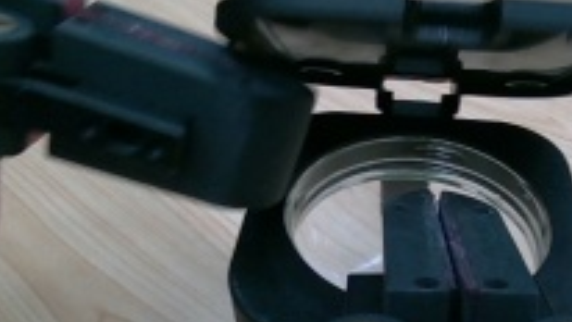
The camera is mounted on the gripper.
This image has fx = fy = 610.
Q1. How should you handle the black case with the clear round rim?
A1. Gently, without straining the hinge.

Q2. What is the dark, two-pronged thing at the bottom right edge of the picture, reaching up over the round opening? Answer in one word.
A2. gripper

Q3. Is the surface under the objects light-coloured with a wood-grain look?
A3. Yes, it is a pale surface with a wood-grain pattern.

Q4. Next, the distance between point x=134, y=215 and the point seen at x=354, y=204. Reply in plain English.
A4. Point x=134, y=215 and the point seen at x=354, y=204 are 5.4 inches apart.

